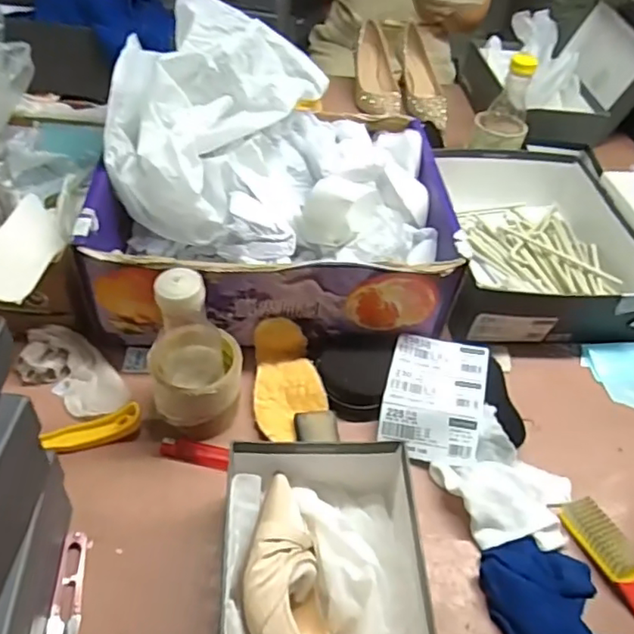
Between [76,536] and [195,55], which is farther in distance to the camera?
[195,55]

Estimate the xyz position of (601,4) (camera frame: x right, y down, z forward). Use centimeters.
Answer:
(56.1, -61.5, 116.9)

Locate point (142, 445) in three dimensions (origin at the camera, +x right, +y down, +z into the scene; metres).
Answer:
(-0.177, 0.130, 0.602)

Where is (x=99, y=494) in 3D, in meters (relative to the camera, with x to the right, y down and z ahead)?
(-0.205, 0.167, 0.558)

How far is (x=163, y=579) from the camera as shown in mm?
514

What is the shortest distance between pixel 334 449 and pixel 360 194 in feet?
0.931

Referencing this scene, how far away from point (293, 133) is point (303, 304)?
0.791 ft

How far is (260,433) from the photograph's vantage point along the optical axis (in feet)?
1.998

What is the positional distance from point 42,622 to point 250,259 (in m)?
0.400

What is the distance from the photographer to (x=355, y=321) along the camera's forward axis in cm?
66.5

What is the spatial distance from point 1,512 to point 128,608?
6.30 inches

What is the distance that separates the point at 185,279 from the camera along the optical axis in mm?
493

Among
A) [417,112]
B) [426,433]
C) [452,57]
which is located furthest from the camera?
[452,57]

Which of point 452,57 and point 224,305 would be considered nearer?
point 224,305

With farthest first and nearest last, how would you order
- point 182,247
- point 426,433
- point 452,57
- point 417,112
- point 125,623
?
point 452,57 → point 417,112 → point 182,247 → point 426,433 → point 125,623

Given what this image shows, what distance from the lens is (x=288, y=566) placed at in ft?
1.467

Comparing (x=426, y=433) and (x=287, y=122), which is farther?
(x=287, y=122)

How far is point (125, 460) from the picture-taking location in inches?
23.00

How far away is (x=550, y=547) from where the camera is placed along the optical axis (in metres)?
0.558

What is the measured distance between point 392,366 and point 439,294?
0.309 ft

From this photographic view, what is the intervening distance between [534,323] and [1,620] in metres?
0.595

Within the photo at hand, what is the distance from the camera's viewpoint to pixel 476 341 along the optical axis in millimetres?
716

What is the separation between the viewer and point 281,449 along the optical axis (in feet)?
1.725
